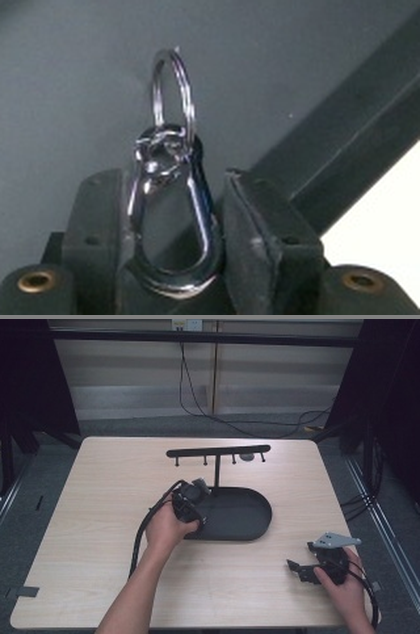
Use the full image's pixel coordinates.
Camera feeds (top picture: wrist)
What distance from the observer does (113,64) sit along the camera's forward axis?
5.26 inches

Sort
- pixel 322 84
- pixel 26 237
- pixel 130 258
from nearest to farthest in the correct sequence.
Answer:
pixel 130 258, pixel 26 237, pixel 322 84

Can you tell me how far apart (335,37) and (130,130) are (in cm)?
6.9

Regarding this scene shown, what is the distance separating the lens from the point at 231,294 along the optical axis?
0.096 m

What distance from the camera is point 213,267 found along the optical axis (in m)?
0.097

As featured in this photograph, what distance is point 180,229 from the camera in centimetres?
12.1

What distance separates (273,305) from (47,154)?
0.080 meters

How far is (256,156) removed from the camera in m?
0.144

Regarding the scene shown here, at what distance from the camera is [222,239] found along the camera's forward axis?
0.102 metres

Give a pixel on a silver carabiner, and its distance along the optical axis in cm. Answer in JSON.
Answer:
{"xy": [171, 229], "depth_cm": 12.0}

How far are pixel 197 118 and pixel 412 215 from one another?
0.076 metres

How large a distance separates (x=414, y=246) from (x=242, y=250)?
89mm

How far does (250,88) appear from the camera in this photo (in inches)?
5.66

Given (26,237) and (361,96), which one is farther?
(361,96)

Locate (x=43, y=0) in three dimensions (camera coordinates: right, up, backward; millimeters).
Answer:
(-48, 45, -129)

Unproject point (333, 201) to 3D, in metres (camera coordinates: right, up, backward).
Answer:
(0.032, -0.012, -0.131)

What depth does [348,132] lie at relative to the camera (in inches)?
5.96

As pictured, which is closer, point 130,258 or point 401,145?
point 130,258
